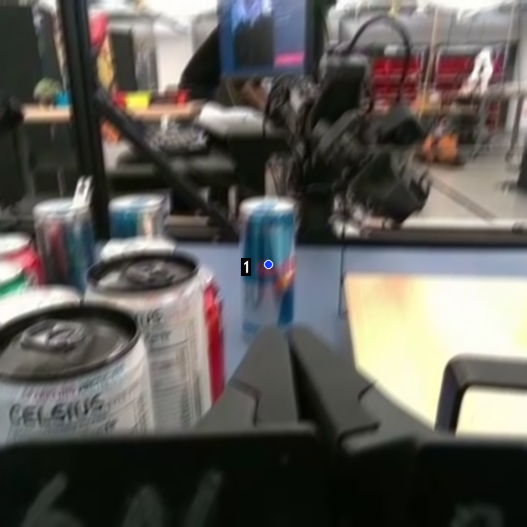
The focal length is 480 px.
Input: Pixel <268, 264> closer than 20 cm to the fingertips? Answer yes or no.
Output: no
